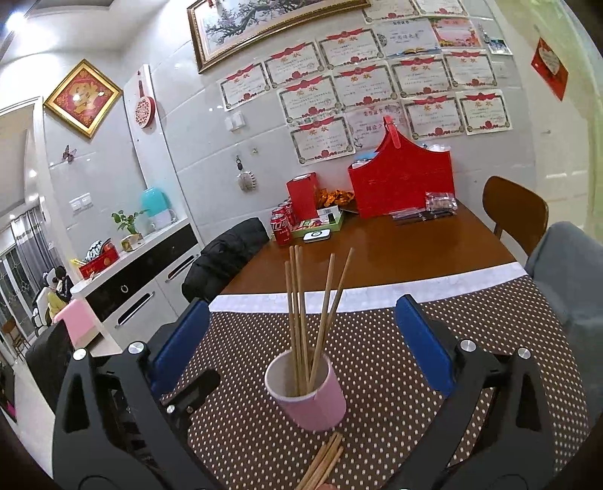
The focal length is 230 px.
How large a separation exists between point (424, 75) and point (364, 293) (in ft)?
3.114

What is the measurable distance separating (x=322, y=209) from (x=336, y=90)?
1.794ft

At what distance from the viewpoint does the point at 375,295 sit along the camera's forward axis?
1.525 feet

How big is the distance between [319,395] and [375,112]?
1025 mm

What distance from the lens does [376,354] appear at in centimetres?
33.1

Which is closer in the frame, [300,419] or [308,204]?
[300,419]

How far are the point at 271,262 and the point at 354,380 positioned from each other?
0.534m

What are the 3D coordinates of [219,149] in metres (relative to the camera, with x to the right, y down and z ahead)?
(-0.462, -0.459, 1.179)

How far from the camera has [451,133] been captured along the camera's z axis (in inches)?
32.08

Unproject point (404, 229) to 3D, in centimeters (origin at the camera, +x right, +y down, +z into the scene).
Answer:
(33.5, -0.9, 71.4)

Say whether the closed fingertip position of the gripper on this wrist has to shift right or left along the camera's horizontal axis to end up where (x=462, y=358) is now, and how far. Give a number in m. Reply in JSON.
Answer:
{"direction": "right", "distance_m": 0.055}

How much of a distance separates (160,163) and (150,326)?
1032 mm

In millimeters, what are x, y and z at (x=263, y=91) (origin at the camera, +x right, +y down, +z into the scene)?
(-192, -686, 981)

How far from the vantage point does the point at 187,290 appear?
2.308 ft

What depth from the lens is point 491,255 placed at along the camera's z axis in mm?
423

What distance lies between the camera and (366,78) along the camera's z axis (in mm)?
832

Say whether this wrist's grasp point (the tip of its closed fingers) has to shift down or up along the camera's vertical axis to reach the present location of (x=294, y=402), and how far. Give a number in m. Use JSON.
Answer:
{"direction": "down", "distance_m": 0.144}

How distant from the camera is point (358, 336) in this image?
1.249 feet

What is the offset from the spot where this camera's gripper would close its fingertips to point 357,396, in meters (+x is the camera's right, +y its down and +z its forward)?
(0.079, 0.202, 0.141)

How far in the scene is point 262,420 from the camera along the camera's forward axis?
263mm

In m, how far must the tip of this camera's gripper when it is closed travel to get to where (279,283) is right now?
0.524

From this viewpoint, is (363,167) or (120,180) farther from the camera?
(120,180)

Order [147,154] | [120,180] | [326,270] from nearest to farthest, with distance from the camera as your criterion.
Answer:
[326,270], [120,180], [147,154]

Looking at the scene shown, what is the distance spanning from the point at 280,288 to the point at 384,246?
1.056ft

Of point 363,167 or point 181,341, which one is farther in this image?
point 363,167

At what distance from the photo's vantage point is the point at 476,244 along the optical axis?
48.8 centimetres

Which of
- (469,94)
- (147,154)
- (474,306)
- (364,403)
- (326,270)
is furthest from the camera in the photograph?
(147,154)
